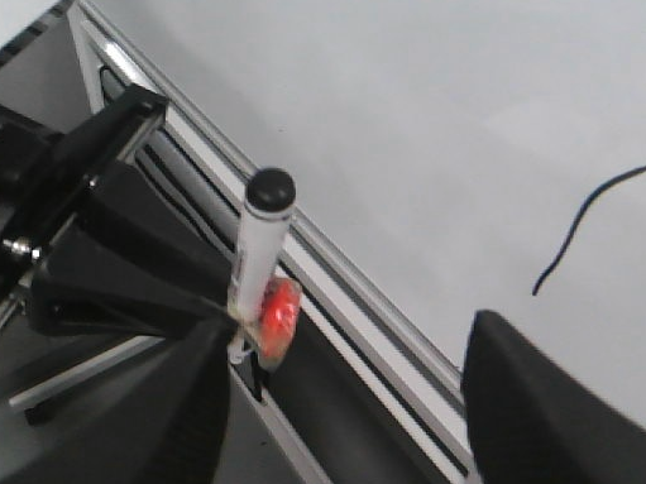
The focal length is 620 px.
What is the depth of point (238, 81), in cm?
47.9
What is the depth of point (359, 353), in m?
0.501
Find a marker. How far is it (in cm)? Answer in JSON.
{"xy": [267, 210], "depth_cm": 17.1}
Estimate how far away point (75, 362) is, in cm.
124.8
